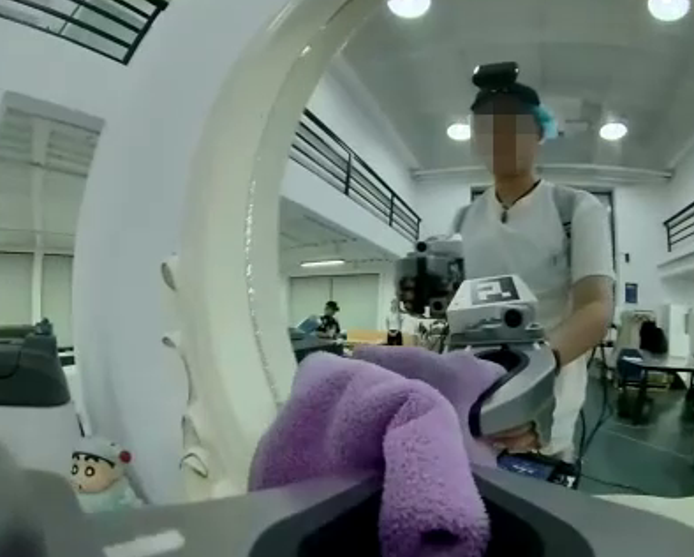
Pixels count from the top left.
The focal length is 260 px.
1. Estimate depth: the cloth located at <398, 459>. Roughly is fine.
3 inches
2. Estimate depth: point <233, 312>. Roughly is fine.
8 inches
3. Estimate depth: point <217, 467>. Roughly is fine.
8 inches
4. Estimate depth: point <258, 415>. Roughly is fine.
7 inches
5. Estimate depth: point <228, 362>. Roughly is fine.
7 inches
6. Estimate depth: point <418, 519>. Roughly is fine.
2 inches
